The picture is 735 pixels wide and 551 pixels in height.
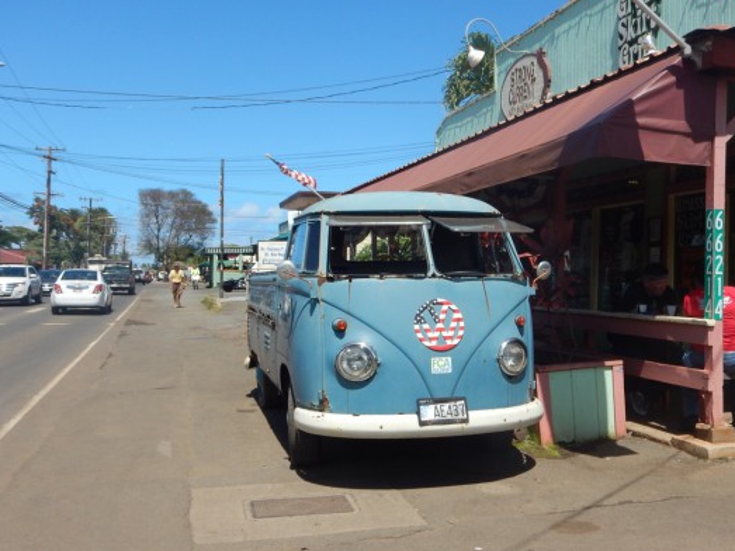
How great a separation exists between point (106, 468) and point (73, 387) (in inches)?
201

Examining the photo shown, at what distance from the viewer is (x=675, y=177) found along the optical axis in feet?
35.2

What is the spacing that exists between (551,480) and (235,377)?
7298 mm

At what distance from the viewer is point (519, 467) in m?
6.61

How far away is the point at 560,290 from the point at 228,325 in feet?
52.1

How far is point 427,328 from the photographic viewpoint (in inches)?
233

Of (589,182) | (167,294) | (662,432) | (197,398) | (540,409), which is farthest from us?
(167,294)

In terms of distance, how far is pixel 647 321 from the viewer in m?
7.64

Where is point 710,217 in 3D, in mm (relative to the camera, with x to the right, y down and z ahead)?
(3101, -527, 6952)

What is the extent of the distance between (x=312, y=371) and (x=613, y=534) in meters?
2.42

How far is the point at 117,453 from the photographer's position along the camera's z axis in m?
7.41

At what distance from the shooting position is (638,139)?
6.65 meters

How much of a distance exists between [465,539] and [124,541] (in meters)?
2.18

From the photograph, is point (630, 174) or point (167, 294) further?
point (167, 294)

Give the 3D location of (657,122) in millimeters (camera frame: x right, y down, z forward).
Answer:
(2515, -1324, 6705)

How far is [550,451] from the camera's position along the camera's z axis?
7017 millimetres

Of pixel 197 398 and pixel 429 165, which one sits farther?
pixel 429 165

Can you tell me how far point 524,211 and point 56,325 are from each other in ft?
53.5

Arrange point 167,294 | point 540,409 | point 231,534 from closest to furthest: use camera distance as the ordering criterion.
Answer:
point 231,534
point 540,409
point 167,294

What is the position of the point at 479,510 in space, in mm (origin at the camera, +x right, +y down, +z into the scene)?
(806, 1686, 5504)

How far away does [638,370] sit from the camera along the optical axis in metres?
7.83

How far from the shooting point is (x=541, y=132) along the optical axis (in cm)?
826

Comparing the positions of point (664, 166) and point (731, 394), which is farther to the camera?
point (664, 166)
